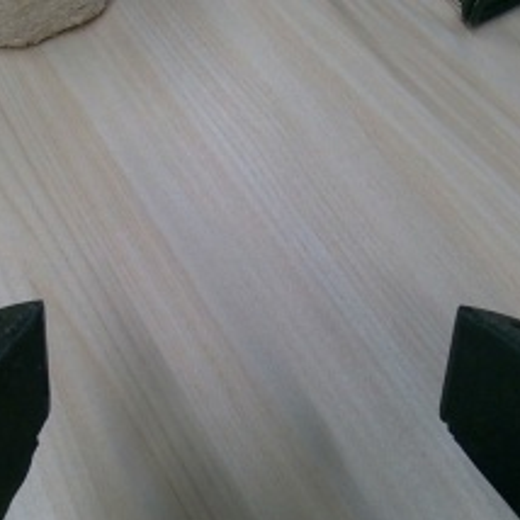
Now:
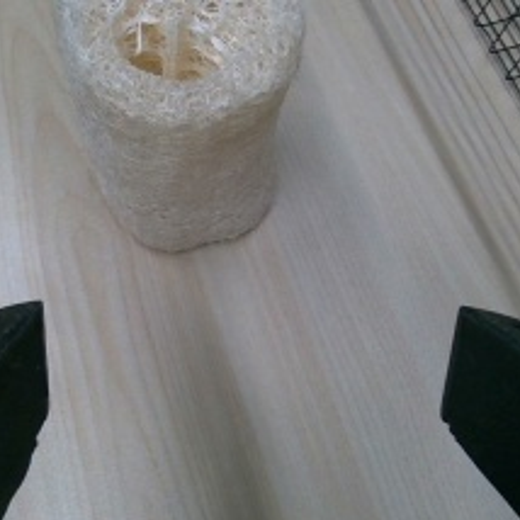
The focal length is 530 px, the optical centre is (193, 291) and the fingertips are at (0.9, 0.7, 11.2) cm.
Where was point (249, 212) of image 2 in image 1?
[92, 2]
